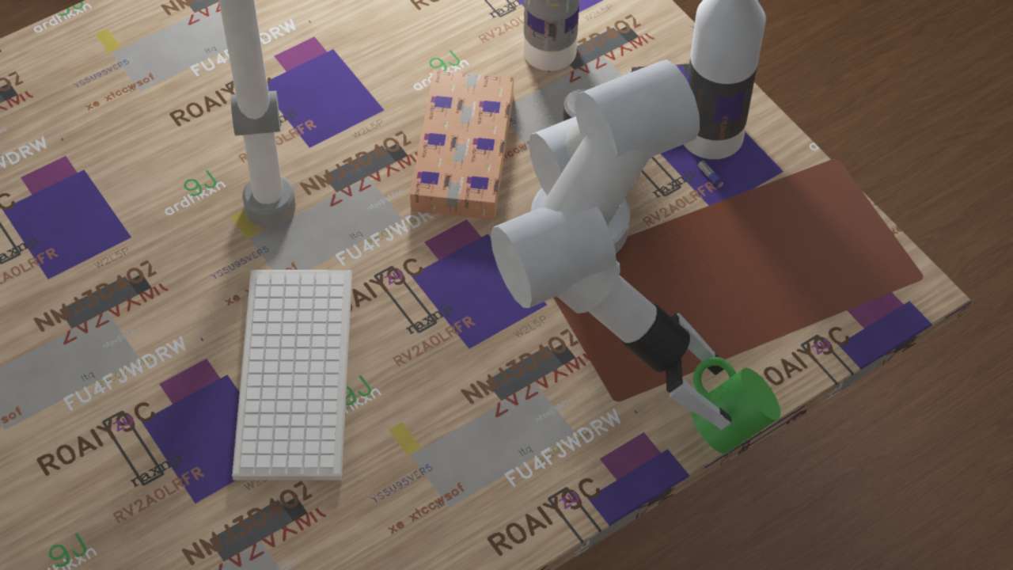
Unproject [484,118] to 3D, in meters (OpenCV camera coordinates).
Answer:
(-0.029, -0.225, 2.455)

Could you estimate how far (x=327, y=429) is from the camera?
219.9cm

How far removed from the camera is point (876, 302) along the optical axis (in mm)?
2337

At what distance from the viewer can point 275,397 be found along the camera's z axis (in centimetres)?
222.4

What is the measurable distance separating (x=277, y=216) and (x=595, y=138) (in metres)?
0.53

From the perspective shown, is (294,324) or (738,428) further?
(294,324)

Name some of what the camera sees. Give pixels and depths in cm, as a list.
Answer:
- battery [711, 174]: 244.0 cm
- keyboard [294, 376]: 224.5 cm

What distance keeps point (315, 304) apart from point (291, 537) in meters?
0.32

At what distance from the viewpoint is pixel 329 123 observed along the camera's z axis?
2495 millimetres

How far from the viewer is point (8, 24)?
3.71m

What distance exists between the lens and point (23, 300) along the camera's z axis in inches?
91.39

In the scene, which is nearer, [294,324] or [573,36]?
[294,324]

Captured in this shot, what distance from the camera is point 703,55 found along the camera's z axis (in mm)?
2317

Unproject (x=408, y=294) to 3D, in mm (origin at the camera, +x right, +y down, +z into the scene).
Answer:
(-126, 12, 2335)

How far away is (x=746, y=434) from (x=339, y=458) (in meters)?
0.49

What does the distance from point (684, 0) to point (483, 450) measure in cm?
179.8

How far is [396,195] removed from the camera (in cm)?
242.6

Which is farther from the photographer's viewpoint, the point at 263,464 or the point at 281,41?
the point at 281,41
